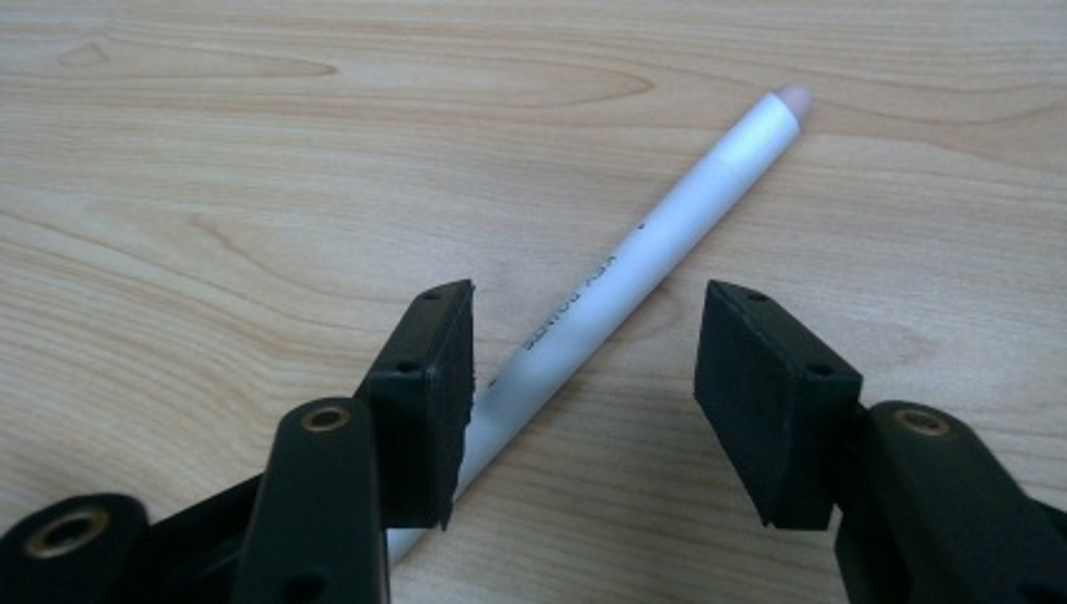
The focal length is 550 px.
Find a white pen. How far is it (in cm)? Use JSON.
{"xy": [668, 212], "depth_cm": 12.2}
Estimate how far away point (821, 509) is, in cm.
7.4
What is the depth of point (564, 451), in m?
0.12
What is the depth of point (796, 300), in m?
0.12
